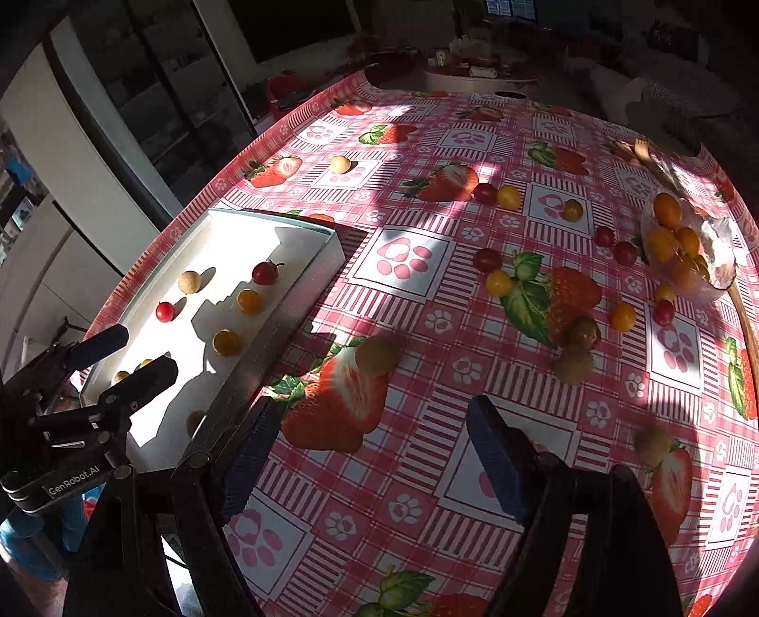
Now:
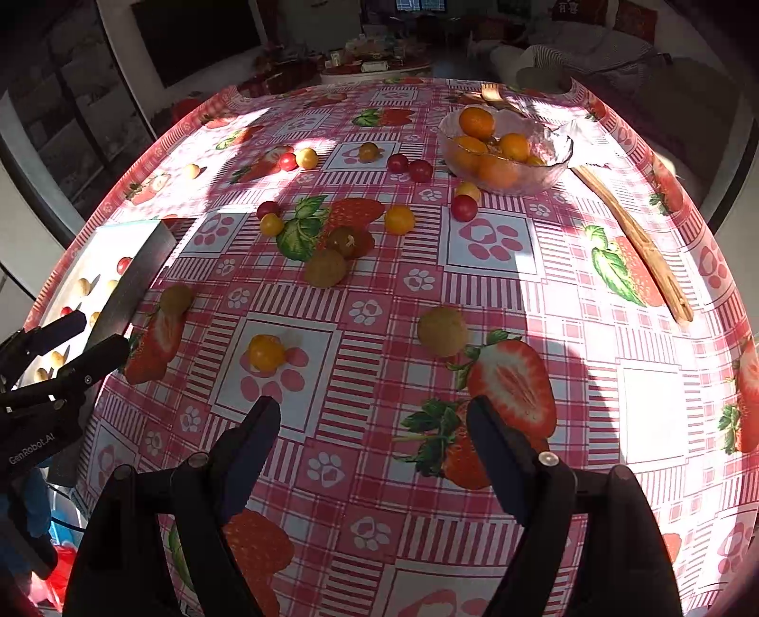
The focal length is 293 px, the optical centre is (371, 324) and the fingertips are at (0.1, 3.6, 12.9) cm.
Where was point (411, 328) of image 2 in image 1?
[628, 434]
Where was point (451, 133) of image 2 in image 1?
[648, 215]
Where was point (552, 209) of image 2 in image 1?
[708, 316]
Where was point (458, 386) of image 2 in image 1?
[647, 486]
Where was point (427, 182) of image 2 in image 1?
[629, 266]
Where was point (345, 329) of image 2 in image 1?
[583, 430]
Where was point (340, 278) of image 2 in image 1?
[587, 378]
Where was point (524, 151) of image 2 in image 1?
[696, 250]
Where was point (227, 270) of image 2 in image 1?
[443, 326]
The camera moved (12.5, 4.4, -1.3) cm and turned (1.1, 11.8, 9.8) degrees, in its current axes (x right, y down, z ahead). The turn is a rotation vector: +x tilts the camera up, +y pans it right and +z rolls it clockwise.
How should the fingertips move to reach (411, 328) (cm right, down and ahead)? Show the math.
Same point in image 1: (628, 434)
Lens distortion: too large to triangulate
Depth ≈ 16.7 cm
Right of the camera = (x - centre x) × depth / focal length = (411 - 371) × 16.7 / 293 = 2.3 cm
Down from the camera = (y - centre y) × depth / focal length = (328 - 324) × 16.7 / 293 = 0.2 cm
From the fingertips = (right, down, depth) - fingertips = (2.3, 0.2, 16.7) - (0.1, 3.6, 12.9) = (2.2, -3.4, 3.8) cm
Between the fingers? no
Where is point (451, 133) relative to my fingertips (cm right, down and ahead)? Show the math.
Same point in image 1: (648, 215)
Lens distortion: too large to triangulate
Depth ≈ 22.6 cm
Right of the camera ≈ 7.6 cm
Down from the camera ≈ -18.1 cm
From the fingertips = (right, down, depth) - fingertips = (7.6, -18.1, 22.6) - (0.1, 3.6, 12.9) = (7.5, -21.7, 9.7) cm
Between the fingers? no
